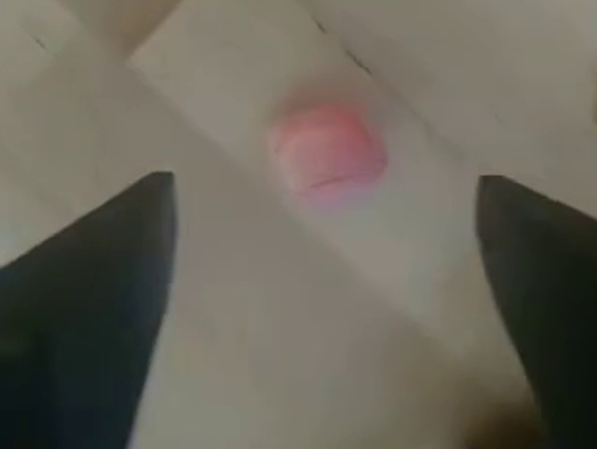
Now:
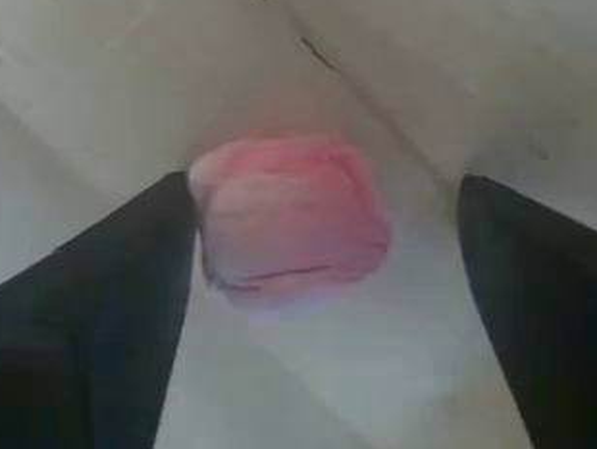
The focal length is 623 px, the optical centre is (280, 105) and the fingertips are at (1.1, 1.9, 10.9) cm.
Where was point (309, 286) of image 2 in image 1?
[340, 187]
